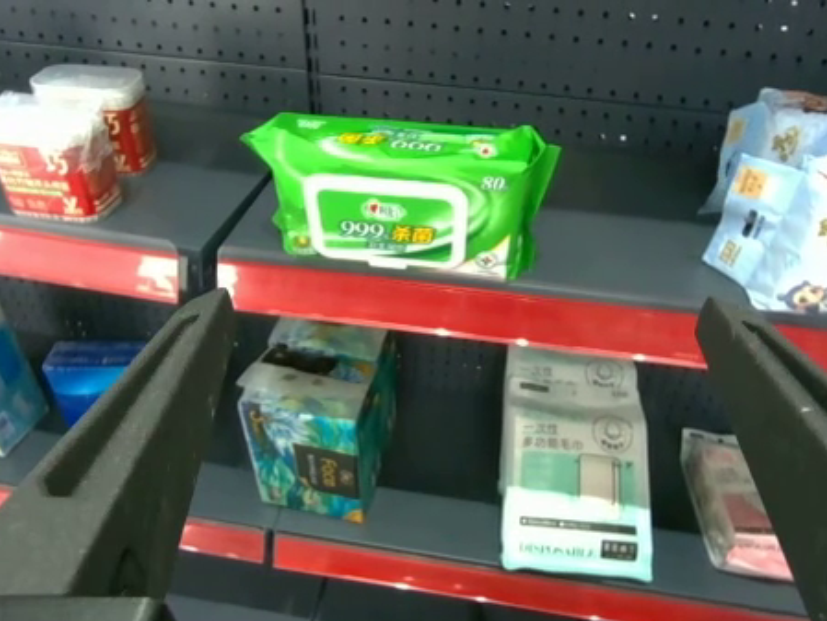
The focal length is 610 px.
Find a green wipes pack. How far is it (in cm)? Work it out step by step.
Position in the image: (396, 194)
Endpoints: (276, 189), (541, 204)
Apparent size = √((541 − 276)² + (204 − 189)²) = 265 px
Physical size ≈ 18.9 cm
Depth = focal length × physical size / apparent size = 610 × 18.9 / 265 = 43.5 cm
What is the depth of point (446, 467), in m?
0.809
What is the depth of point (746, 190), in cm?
44.5
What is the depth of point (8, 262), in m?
0.483
